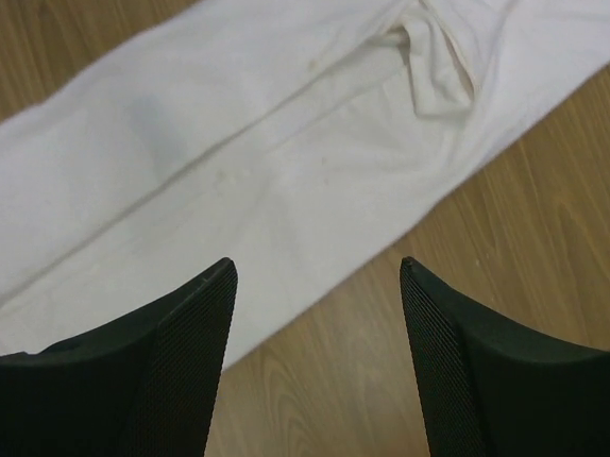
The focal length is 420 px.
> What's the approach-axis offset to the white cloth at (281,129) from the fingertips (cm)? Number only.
19.1
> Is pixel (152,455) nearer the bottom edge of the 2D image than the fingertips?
yes
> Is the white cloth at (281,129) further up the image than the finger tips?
yes
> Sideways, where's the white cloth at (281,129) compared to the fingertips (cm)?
left: 3.4
